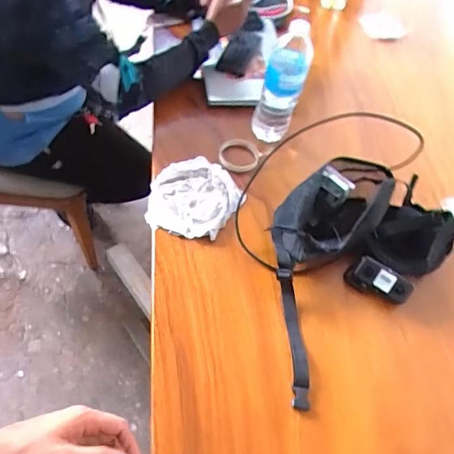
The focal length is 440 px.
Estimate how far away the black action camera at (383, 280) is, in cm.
78.4
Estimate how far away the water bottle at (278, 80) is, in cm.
85.9
